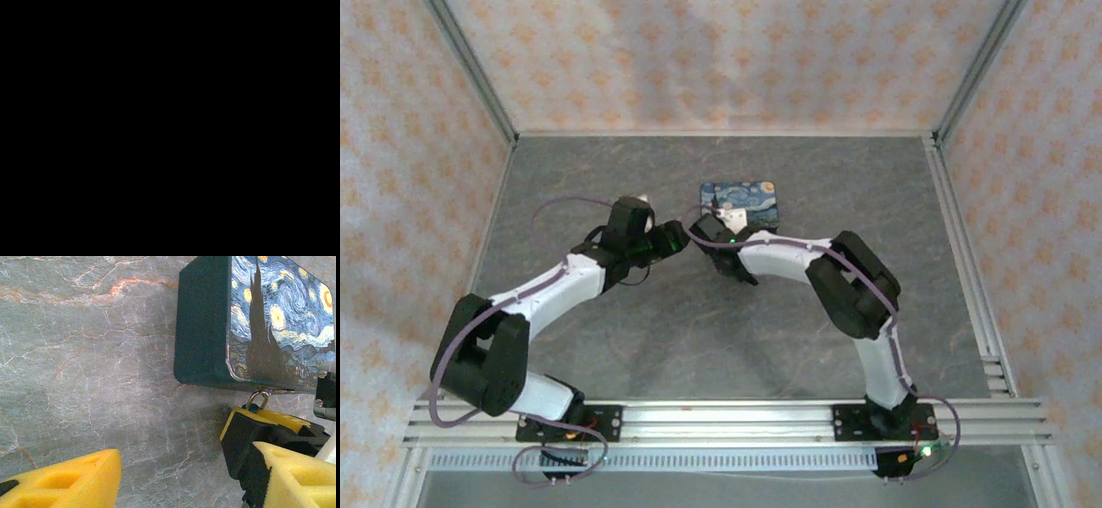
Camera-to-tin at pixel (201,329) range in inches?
Approx. 7.4 inches.
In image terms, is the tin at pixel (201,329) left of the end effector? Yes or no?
No.
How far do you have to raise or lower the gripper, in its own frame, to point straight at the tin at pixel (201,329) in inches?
0.8 inches up.
